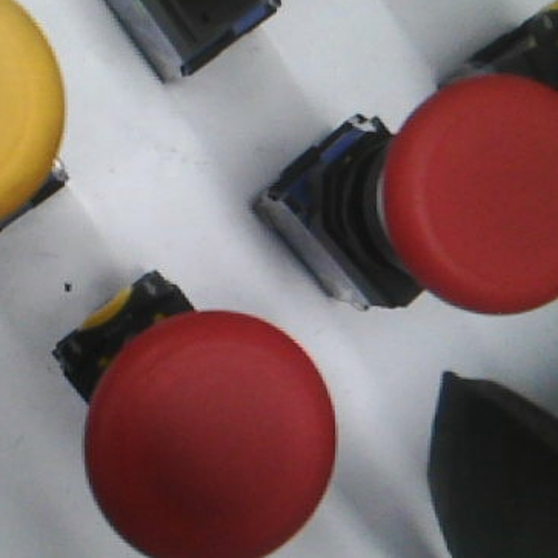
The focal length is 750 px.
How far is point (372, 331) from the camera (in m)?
0.20
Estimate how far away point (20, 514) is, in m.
0.18
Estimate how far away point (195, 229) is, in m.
0.19
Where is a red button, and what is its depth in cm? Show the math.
Location: (209, 426)
Edges: (85, 441), (334, 441)
Size in the image = 334 − 85 = 249 px
Real size ≈ 3.7 cm
Distance = focal length × real size ÷ size in the image = 750 × 3.7 ÷ 249 = 11.1 cm
